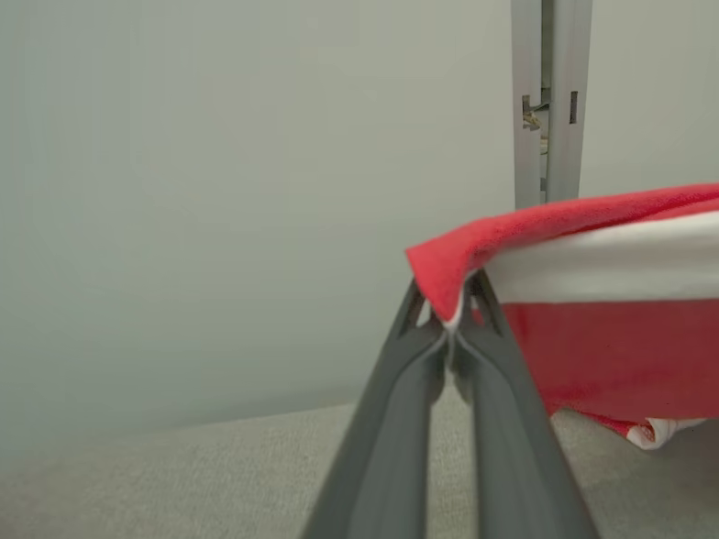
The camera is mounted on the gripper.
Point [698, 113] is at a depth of 41.8 centimeters.
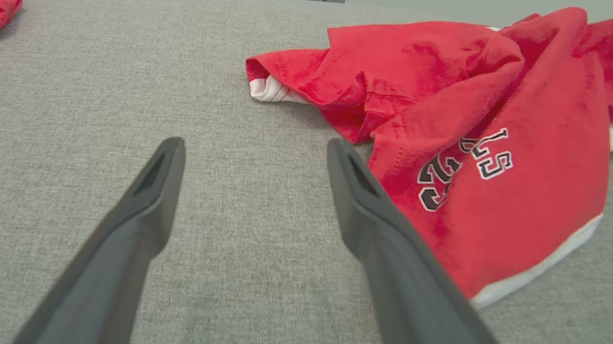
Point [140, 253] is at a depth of 7.0 centimeters.
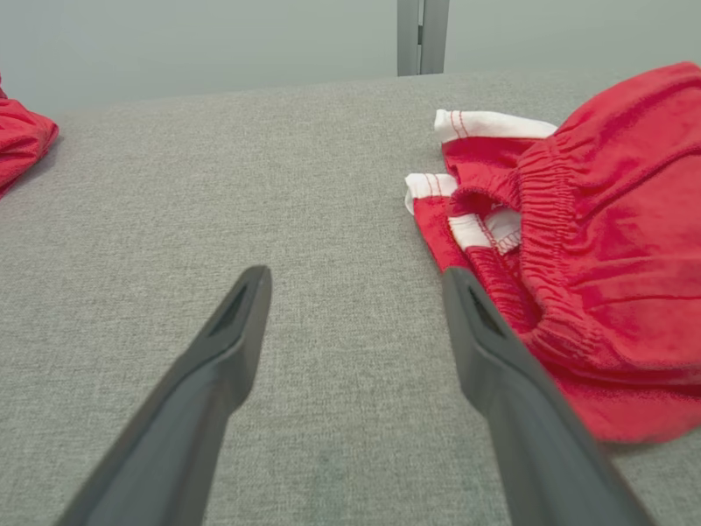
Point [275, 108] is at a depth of 34.5 centimeters.
